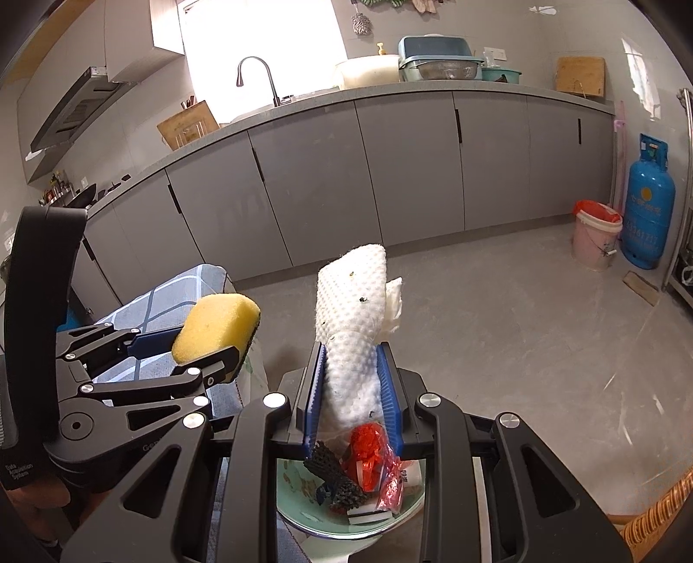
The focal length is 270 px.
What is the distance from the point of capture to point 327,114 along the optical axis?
847mm

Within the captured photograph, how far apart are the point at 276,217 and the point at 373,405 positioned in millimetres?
1073

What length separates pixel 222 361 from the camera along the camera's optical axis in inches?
5.85

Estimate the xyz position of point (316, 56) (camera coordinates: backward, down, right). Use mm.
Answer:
(-1085, -1283, -171)

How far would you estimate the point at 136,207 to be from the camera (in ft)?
3.144

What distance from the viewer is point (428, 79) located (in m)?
0.841

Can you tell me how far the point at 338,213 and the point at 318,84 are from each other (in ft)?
2.778

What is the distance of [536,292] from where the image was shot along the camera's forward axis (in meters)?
0.841

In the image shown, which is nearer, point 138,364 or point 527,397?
point 138,364

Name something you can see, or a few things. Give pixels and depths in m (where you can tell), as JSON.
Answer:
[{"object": "white dimpled paper towel", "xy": [353, 321], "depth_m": 0.118}, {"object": "blue gas cylinder", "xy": [650, 217]}, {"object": "red wrapper", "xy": [368, 451], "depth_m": 0.301}, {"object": "pink bucket", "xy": [596, 236]}, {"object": "basin", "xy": [303, 518]}]

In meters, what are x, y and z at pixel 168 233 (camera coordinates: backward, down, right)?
(-1.059, -0.244, -0.855)

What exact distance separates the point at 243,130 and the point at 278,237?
48.8cm

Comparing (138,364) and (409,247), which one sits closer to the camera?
(138,364)

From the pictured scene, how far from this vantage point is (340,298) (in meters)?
0.130

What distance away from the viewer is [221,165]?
920 millimetres

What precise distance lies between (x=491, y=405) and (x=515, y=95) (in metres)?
1.209

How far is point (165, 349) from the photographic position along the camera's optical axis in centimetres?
15.7

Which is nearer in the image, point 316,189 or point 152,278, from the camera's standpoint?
point 316,189
